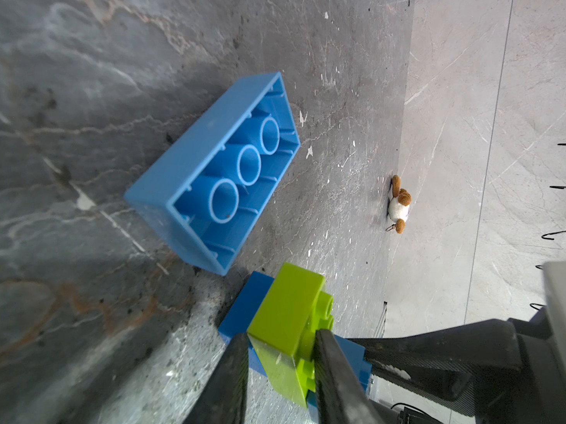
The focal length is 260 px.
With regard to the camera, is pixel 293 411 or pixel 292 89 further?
pixel 293 411

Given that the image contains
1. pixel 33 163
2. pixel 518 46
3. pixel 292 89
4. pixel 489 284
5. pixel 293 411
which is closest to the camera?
pixel 33 163

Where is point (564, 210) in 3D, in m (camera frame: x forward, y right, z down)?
(0.522, 0.560, -0.004)

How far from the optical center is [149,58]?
0.244 feet

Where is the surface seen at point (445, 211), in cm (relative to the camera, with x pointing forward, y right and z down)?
(62.7, 39.0, -0.3)

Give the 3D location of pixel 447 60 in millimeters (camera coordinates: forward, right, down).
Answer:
(582, 373, -323)

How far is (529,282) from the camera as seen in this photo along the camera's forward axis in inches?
22.32

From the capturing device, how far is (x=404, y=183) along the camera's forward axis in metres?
0.659

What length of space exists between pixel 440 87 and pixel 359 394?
2.308 feet

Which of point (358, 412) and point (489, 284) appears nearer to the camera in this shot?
point (358, 412)

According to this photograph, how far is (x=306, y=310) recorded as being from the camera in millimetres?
92

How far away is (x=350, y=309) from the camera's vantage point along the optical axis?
0.341 m

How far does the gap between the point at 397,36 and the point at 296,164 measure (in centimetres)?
39.4

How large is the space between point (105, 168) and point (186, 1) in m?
0.058

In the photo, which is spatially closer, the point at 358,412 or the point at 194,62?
the point at 358,412

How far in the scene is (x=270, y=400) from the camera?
0.170 meters

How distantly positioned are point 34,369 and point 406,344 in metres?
0.141

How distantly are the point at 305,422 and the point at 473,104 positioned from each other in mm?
658

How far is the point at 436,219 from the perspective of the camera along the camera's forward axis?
2.093 ft

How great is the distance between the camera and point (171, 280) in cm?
9.2

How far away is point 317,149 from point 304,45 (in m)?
0.063

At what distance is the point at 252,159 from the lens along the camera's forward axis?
0.086 metres

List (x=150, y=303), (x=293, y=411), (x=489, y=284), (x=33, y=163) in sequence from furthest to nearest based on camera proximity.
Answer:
(x=489, y=284) → (x=293, y=411) → (x=150, y=303) → (x=33, y=163)
